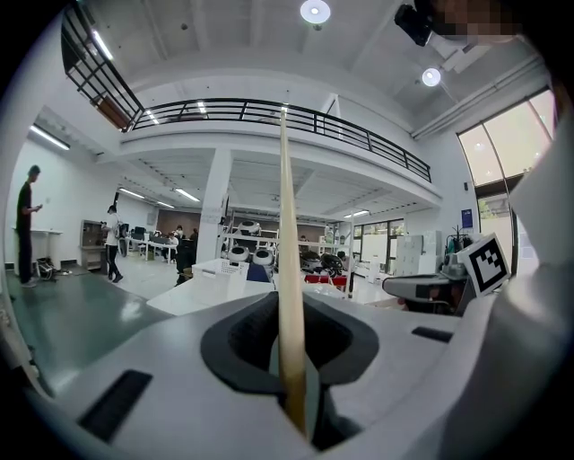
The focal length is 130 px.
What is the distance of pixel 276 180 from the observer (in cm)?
326.5

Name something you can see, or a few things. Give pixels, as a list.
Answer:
- hanger (288, 269)

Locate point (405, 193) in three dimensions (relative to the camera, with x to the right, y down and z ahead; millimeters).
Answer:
(2716, -782, 2417)

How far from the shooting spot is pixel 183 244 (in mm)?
2884

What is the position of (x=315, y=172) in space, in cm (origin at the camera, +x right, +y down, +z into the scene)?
(56.6, -105.8, 245.1)

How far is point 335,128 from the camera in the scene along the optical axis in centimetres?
232.7

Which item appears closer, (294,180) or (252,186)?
(294,180)

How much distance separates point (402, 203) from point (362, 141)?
3038 mm

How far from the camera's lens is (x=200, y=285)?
654 mm

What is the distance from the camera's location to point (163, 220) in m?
4.999

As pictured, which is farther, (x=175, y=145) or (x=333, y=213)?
(x=333, y=213)

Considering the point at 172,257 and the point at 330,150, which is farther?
the point at 172,257

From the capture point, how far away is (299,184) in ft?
10.981

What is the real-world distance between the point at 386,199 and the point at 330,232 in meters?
3.309

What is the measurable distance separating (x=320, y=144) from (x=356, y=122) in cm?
193.8

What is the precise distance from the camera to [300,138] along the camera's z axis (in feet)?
5.892

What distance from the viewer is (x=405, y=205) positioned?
3963 mm

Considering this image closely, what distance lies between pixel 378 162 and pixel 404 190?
993mm
